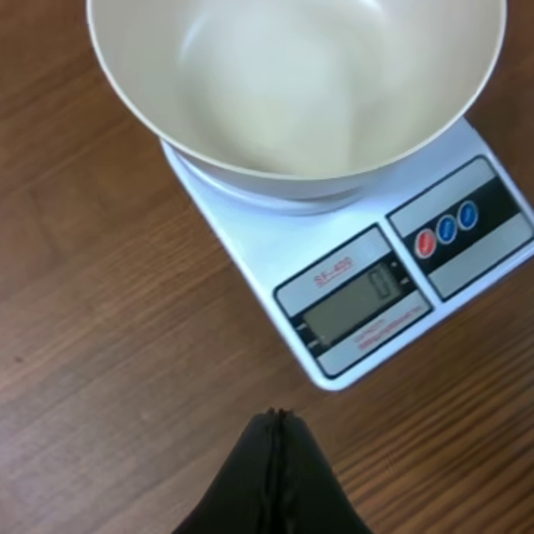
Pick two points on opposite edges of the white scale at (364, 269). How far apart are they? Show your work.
Actual span ≈ 15.0 cm
Edge pixels: (243, 275), (467, 125)
Span in pixels = √((467 - 243)² + (275 - 125)²) = 270 px
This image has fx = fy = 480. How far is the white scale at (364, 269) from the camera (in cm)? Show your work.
Depth = focal length · actual span / span in pixels = 480 · 15.0 / 270 = 26.7 cm
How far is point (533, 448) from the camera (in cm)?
25.8
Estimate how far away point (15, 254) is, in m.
0.274
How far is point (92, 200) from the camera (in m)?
0.281
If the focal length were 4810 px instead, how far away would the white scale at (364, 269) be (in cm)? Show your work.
Depth = focal length · actual span / span in pixels = 4810 · 15.0 / 270 = 267.2 cm
